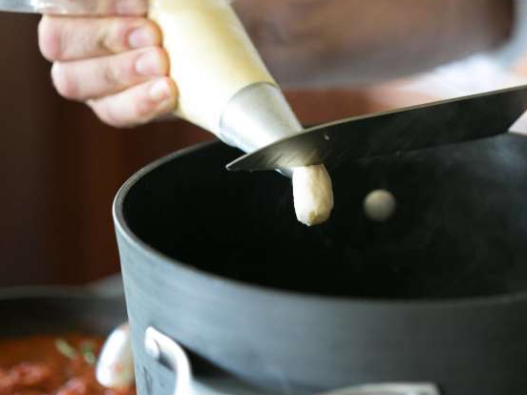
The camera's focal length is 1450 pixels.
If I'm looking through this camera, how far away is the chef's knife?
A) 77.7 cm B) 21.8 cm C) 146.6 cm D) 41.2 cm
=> A
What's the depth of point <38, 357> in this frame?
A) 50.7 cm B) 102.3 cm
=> B
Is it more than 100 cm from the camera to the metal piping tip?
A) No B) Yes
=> A
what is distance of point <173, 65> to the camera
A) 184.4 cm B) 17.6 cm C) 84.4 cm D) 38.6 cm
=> C
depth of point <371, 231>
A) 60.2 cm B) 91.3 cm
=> B
